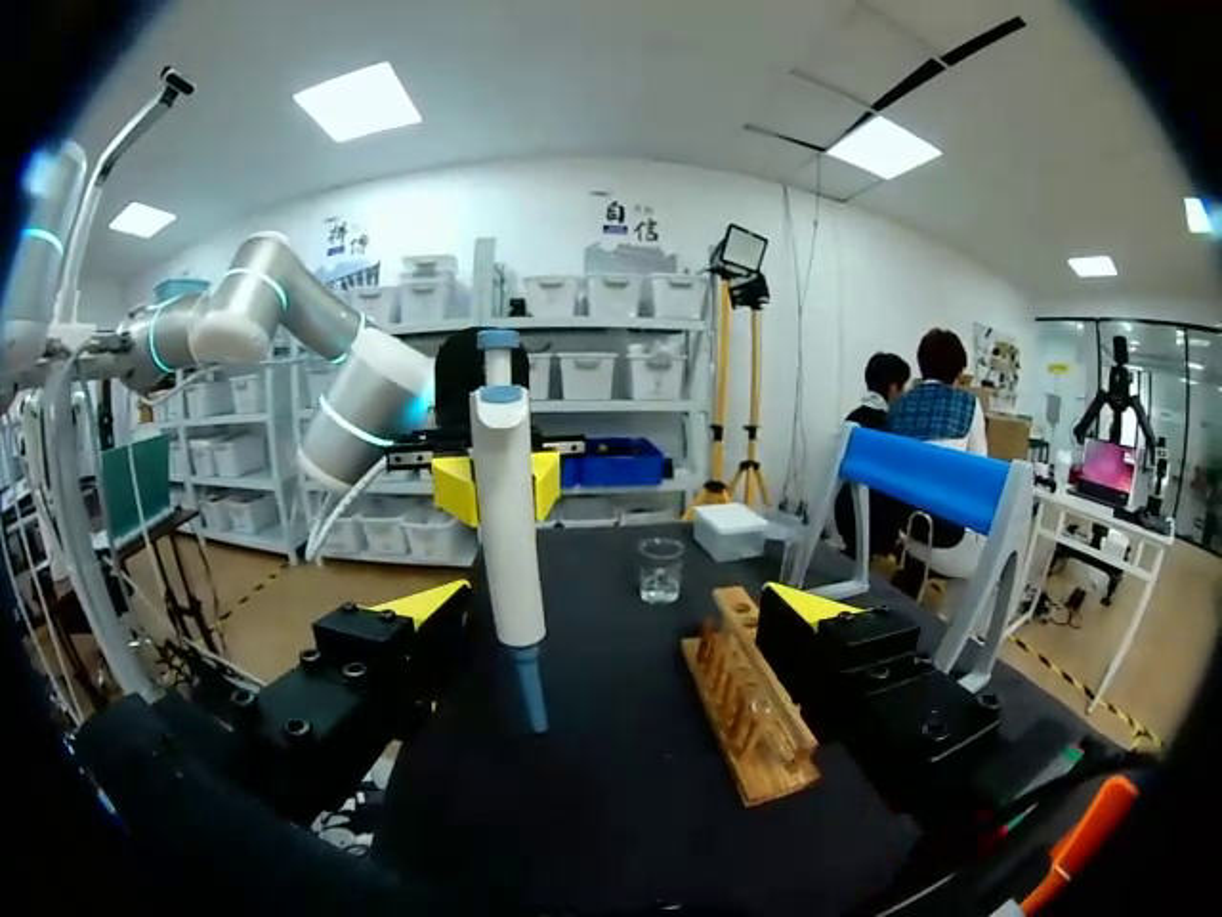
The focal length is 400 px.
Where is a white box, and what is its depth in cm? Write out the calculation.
Pixel: (587, 373)
Edge pixels: (562, 376), (611, 376)
Size in the image = 611 - 562 = 49 px
Physical size ≈ 24.5 cm
Depth = focal length · physical size / size in the image = 400 · 24.5 / 49 = 200.0 cm
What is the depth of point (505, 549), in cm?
15.6
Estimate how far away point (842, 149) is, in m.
1.723
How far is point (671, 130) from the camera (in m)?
1.891
